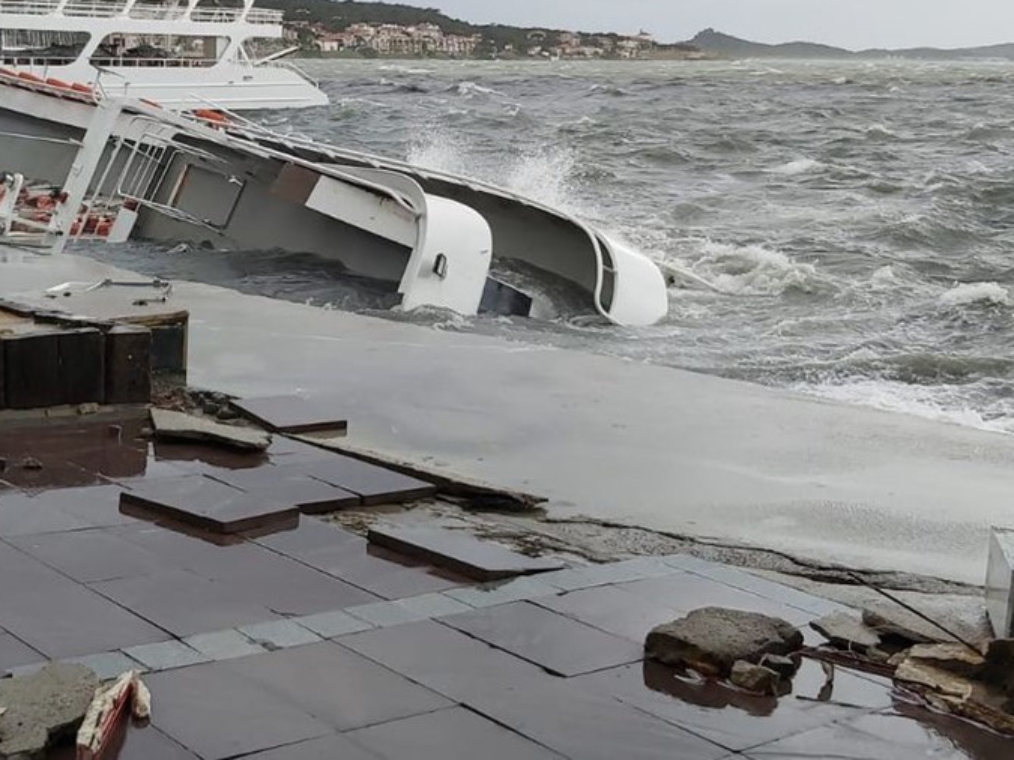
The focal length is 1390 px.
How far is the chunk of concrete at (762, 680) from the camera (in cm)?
419.9
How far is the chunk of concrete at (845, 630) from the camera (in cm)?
467.2
